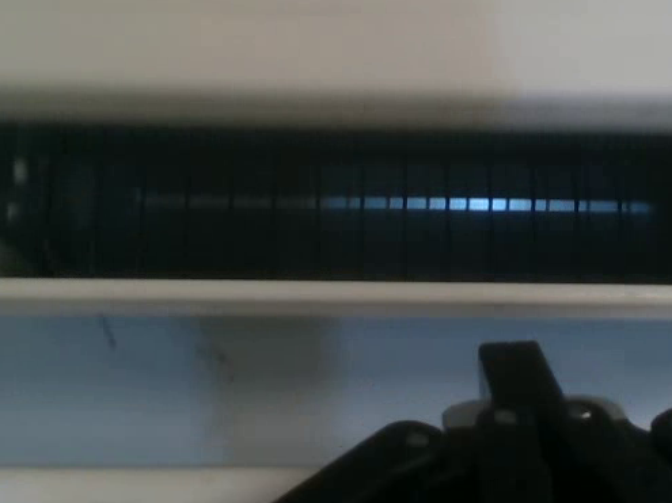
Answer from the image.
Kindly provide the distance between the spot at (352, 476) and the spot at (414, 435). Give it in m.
Looks like 0.015 m.
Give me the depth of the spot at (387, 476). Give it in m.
0.120 m, roughly.
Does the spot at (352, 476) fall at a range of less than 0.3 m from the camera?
yes
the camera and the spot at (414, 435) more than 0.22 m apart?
no
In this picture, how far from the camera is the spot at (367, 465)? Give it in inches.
Depth: 4.9 in.
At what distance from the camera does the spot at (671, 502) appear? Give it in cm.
The camera is 10.4 cm from the spot at (671, 502).
